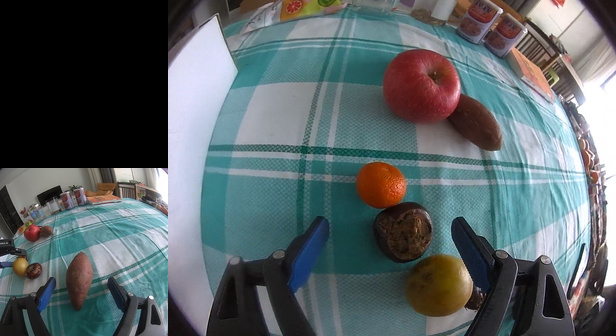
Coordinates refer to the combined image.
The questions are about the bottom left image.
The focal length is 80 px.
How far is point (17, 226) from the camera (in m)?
2.242
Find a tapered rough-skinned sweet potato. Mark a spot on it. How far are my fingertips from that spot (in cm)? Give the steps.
Where the fingertips would meet: at (82, 278), depth: about 12.9 cm
Tapered rough-skinned sweet potato: at (79, 281), depth: about 9.6 cm
Forward = object depth - fingertip depth = 9.6 - 12.9 = -3.3 cm
Right of the fingertips: about -0.4 cm
Down from the fingertips: about -0.5 cm
Distance = sqrt(forward^2 + right^2 + down^2) = sqrt((-3.3)^2 + (-0.4)^2 + (-0.5)^2) = 3.4 cm
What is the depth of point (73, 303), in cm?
9.1
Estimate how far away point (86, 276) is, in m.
0.102
